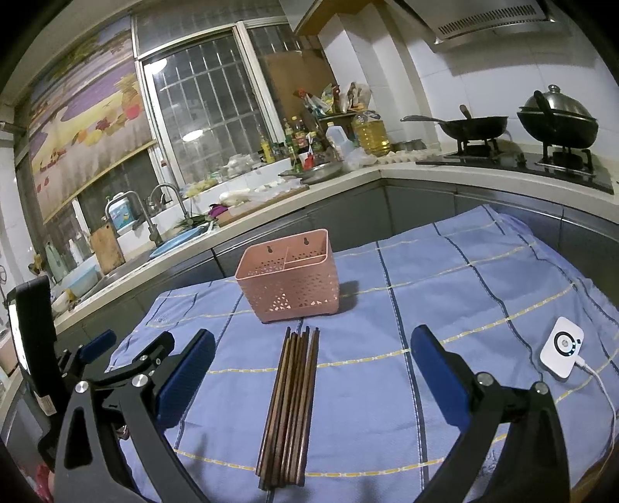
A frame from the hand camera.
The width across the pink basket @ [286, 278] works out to 0.16 m.
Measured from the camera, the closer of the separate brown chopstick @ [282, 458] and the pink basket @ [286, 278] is the separate brown chopstick.
